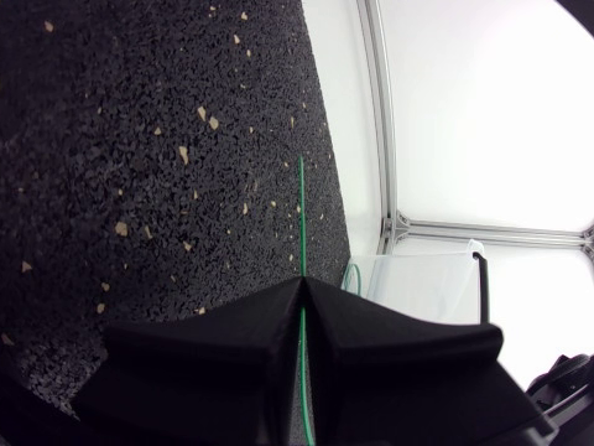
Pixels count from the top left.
the green strip seen at (302, 211) distance from lens	20.5 cm.
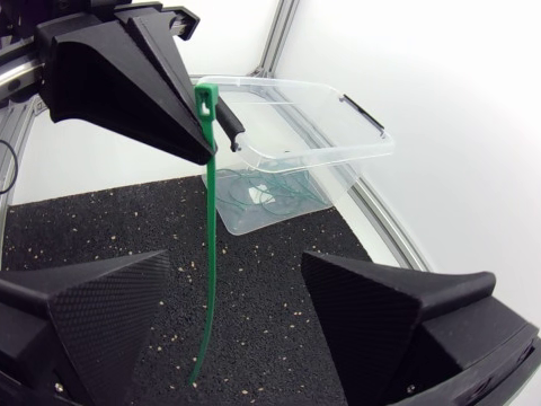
the bin seen at (294, 124) distance from lens	48.3 cm.
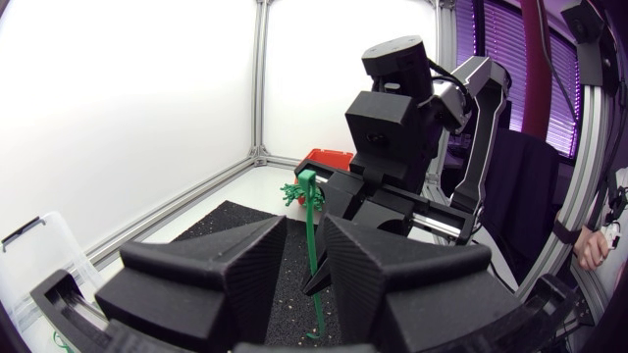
the red box seen at (329, 157) distance from lens	77.0 cm.
